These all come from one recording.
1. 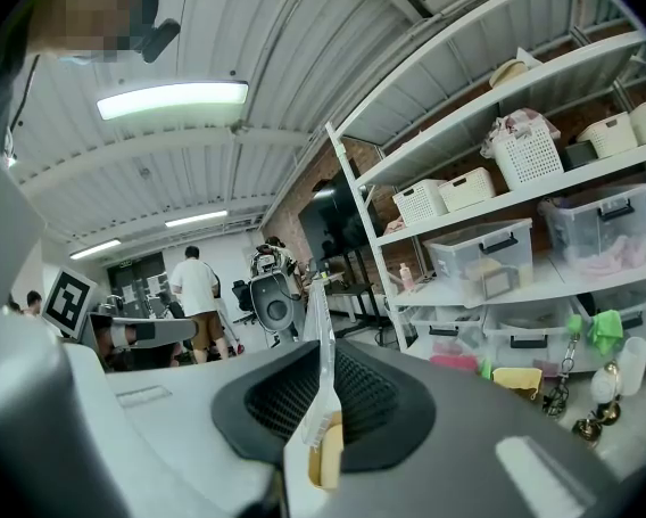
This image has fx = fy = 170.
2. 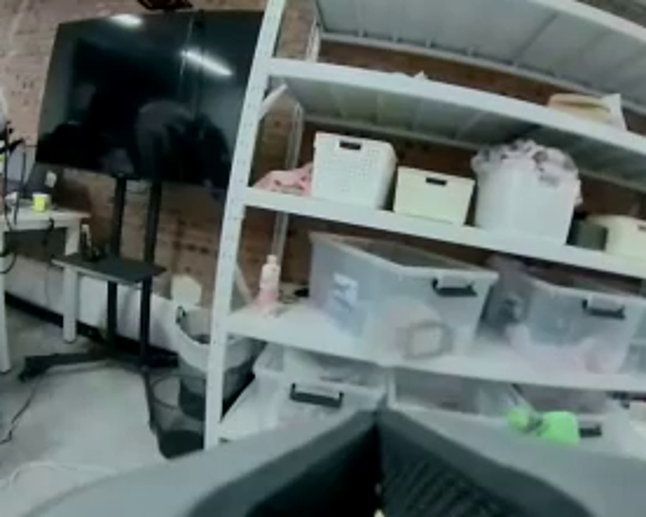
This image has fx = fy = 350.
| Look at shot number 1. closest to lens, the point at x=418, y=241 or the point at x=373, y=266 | The point at x=418, y=241. |
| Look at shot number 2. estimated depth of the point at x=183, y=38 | 1.22 m. |
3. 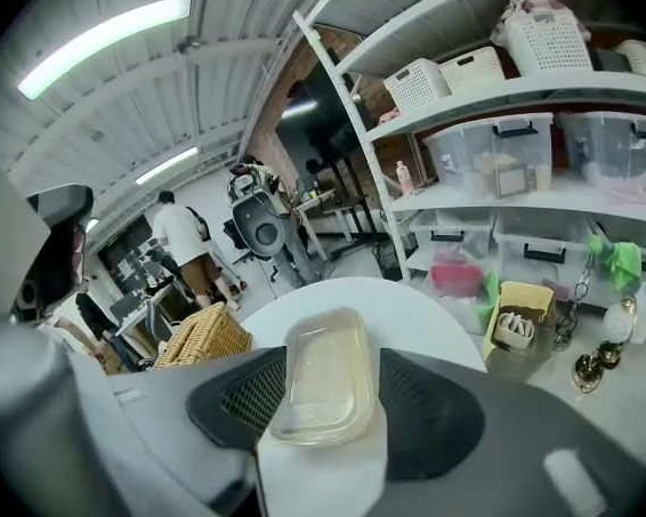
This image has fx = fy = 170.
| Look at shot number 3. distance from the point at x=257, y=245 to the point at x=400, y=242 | 1.00 m. |
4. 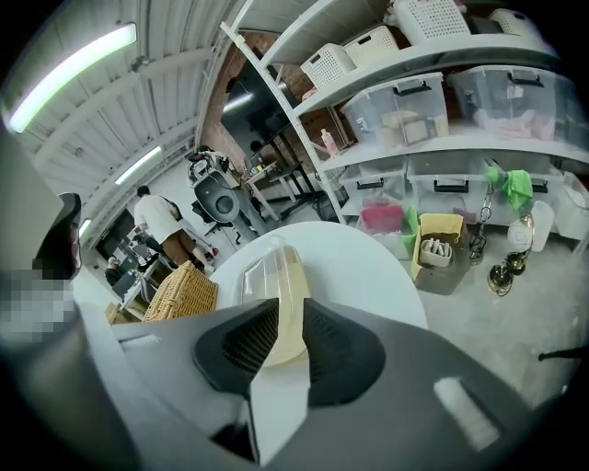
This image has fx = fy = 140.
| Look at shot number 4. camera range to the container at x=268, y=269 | 0.22 m. |
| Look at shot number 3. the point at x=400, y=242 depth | 1.04 m. |
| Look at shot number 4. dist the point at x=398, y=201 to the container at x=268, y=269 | 0.93 m. |
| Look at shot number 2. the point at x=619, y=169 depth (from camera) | 1.18 m. |
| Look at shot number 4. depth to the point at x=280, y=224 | 1.92 m. |
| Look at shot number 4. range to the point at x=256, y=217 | 1.55 m. |
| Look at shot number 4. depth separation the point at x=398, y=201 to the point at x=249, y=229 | 0.87 m. |
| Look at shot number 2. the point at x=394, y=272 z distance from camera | 0.87 m. |
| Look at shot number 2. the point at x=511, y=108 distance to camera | 0.91 m. |
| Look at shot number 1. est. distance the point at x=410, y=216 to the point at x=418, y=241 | 0.54 m. |
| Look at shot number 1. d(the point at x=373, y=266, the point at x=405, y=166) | 1.19 m. |
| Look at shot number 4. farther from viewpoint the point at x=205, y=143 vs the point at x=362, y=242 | The point at x=205, y=143. |
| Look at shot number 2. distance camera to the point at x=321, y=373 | 1.35 m. |
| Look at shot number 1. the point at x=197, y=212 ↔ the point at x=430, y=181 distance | 3.74 m. |
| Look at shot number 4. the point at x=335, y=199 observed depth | 1.07 m. |
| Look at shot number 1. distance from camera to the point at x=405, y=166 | 0.95 m. |
